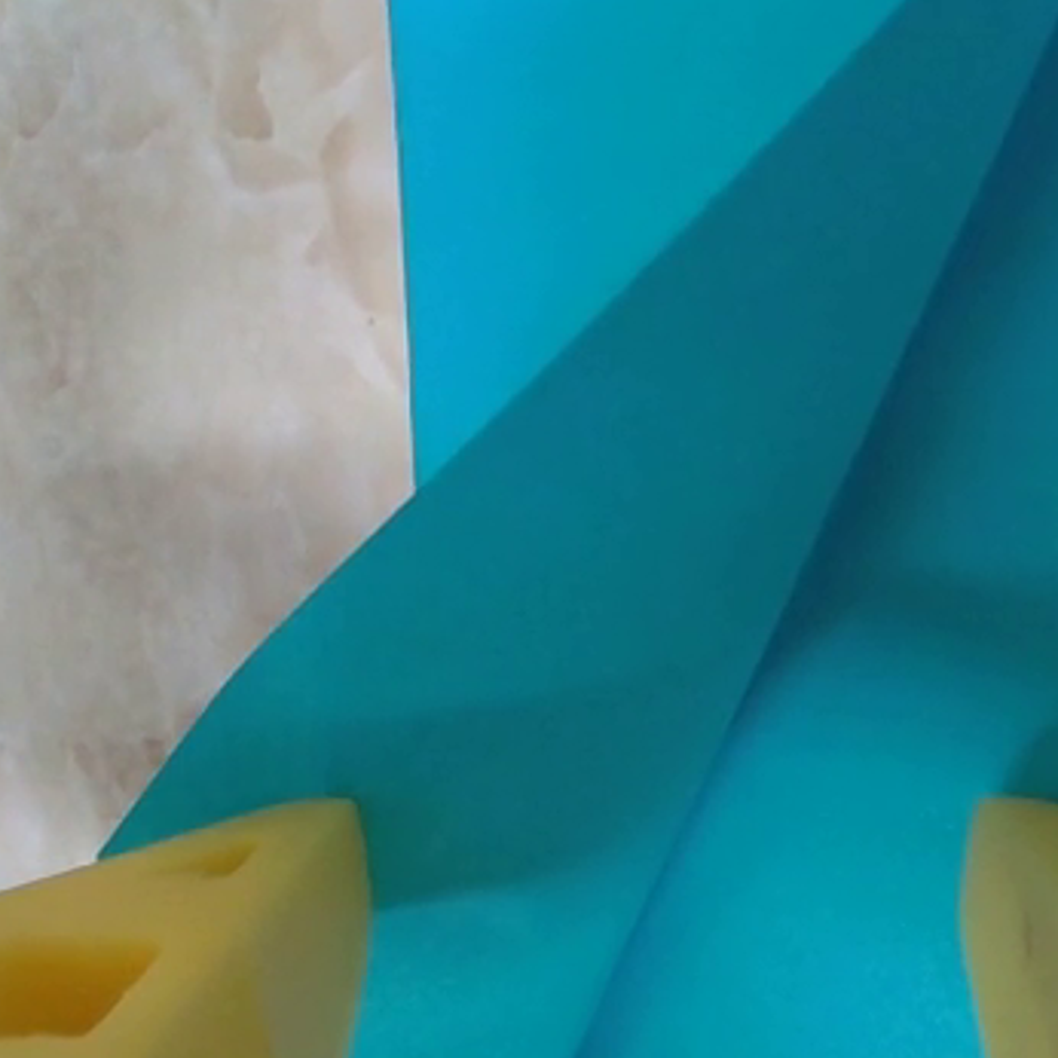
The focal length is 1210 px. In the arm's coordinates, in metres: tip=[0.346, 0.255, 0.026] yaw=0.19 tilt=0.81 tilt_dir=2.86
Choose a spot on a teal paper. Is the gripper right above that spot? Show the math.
Teal paper: pixel (521, 671)
Where the gripper would land: (778, 798)
Error right in the picture: about -0.005 m
Error up in the picture: about 0.016 m
Picture right, in the arm's axes = (cos(yaw), sin(yaw)) = (cos(0.19), sin(0.19)) = (0.982, 0.189)
Picture up, in the arm's axes = (-sin(yaw), cos(yaw)) = (-0.189, 0.982)
Move = error right * picture right + error up * picture up = -0.005 * (0.982, 0.189) + 0.016 * (-0.189, 0.982) = (-0.008, 0.015) m
Goal = tip + move = (0.346, 0.255) + (-0.008, 0.015) = (0.338, 0.270) m
Distance to move = sqrt((-0.008)^2 + 0.015^2) = 0.017 m
Lined up (within 0.02 m)? 0.017 < 0.02, so yes
